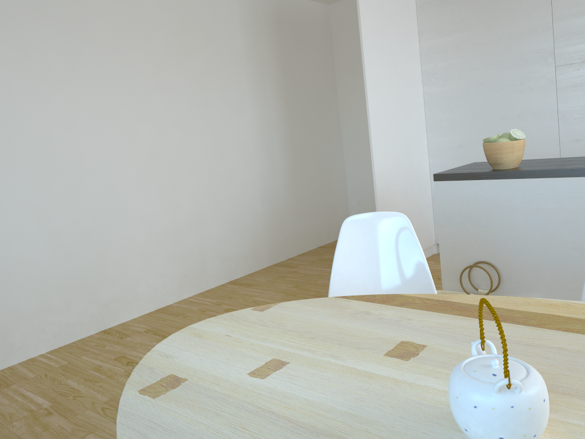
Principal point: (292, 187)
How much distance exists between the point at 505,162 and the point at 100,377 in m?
2.51

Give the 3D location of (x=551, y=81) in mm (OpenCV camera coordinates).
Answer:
(2008, -824, 3928)

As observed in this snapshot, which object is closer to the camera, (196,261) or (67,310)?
(67,310)

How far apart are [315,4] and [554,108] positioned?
284 cm

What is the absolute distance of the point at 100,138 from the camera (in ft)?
12.0

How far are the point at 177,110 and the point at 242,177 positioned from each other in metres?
0.91

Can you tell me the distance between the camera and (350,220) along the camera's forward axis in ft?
6.62

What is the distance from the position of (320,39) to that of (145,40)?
233 cm

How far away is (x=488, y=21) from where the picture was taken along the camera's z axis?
4.16 m

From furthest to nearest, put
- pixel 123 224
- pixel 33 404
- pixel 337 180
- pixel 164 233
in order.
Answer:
1. pixel 337 180
2. pixel 164 233
3. pixel 123 224
4. pixel 33 404

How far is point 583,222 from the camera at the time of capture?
2308 mm

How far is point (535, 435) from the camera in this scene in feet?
2.41

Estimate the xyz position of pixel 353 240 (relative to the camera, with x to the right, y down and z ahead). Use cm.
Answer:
(24, 21, 201)

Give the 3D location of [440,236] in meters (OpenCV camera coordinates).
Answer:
(0.81, 0.27, 2.77)

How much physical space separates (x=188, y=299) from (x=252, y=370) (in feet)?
10.4

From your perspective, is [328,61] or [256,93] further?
[328,61]

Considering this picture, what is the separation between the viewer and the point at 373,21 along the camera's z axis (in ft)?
13.0

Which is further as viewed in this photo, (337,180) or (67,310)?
(337,180)

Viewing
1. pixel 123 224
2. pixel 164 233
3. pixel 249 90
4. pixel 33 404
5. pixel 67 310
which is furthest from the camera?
pixel 249 90

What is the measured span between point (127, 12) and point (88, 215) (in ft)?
5.15

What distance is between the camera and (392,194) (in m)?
4.15

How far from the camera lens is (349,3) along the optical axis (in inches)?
223

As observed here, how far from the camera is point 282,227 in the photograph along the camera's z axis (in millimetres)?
5151
